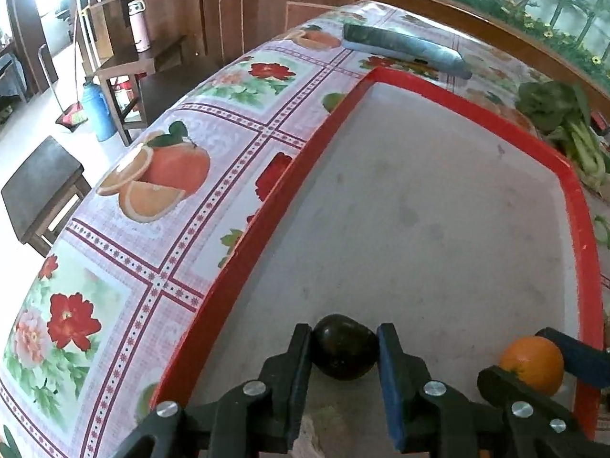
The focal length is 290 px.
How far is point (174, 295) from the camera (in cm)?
12.4
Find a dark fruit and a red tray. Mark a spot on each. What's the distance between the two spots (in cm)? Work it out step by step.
Dark fruit: pixel (345, 353), depth ≈ 10.8 cm
Red tray: pixel (233, 271), depth ≈ 11.4 cm
Difference in the image plane ≈ 5.5 cm
Depth difference = 11.4 - 10.8 = 0.6 cm
Distance = √(difference in the image plane² + depth difference²) = √(5.5² + 0.6²) = 5.5 cm
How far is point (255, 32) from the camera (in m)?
0.975
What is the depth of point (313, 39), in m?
0.264
